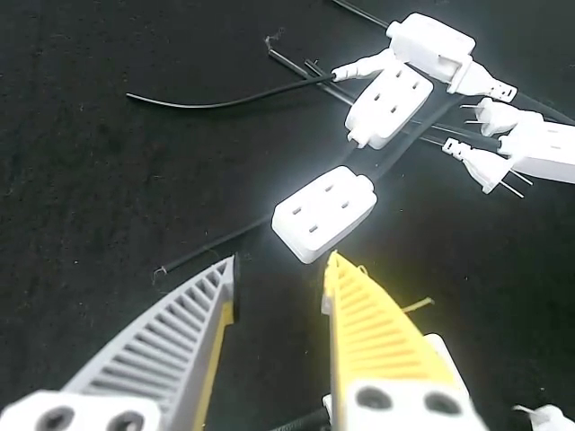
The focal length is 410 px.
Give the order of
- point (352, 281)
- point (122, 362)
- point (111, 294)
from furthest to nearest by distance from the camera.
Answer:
point (111, 294) → point (352, 281) → point (122, 362)

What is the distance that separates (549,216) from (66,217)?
0.260 m

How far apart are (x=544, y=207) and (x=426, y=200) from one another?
0.228ft

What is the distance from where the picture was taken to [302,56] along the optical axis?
0.277 metres

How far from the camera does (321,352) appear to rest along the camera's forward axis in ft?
0.603

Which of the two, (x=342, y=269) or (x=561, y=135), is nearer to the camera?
(x=342, y=269)

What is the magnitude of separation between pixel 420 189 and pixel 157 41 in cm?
19.3

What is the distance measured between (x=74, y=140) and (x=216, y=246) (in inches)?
4.02

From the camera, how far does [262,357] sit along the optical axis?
18.0cm

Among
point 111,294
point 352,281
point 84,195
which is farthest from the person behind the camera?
point 84,195

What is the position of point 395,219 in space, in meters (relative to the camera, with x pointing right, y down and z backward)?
(0.064, 0.006, -0.222)

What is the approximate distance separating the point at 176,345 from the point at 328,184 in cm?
13.3

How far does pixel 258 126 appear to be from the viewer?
9.62 inches

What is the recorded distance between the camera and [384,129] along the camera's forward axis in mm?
230

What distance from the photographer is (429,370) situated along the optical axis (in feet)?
0.260

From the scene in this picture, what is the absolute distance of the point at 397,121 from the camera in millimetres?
231

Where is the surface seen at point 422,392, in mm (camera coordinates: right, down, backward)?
(26, 33, -73)

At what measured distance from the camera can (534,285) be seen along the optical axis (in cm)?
21.0

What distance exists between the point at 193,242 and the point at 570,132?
227 millimetres

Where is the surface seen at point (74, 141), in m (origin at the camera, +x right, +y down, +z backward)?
(-0.112, -0.037, -0.226)

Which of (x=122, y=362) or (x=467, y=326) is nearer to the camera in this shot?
(x=122, y=362)

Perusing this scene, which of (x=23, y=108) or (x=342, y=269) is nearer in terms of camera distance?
(x=342, y=269)

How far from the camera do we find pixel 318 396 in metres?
0.175
